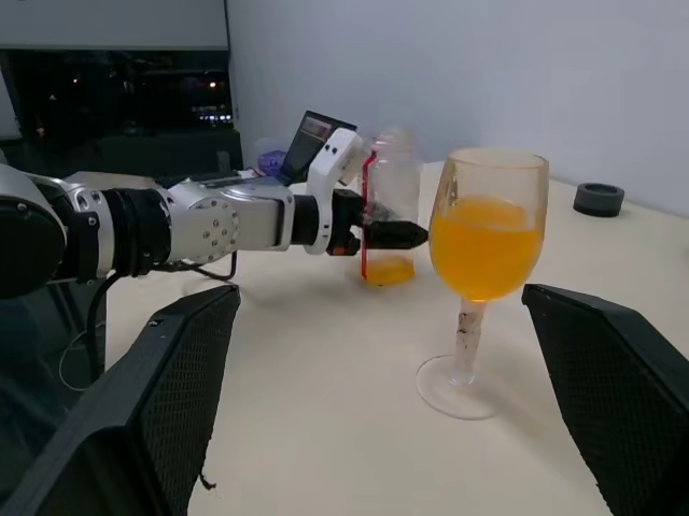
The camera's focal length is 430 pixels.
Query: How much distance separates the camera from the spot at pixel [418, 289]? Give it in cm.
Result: The depth is 43.8 centimetres.
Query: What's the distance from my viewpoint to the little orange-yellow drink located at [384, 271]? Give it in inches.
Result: I'd say 17.5 inches.
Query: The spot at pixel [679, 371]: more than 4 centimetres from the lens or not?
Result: Yep
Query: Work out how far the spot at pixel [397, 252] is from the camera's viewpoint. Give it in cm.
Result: It's about 45.7 centimetres away.
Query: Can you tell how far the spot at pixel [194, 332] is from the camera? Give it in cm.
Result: I'd estimate 7.5 centimetres.
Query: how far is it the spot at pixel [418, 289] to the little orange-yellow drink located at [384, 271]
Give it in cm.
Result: Roughly 3.9 centimetres in a straight line.
